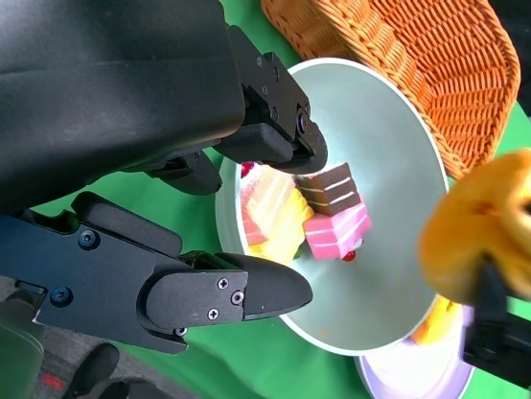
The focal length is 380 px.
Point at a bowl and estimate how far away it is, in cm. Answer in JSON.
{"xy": [372, 299], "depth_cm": 29.6}
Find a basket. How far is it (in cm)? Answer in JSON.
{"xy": [446, 52], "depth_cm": 41.6}
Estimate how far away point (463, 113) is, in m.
0.405
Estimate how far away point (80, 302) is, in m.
0.096
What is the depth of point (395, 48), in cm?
41.6
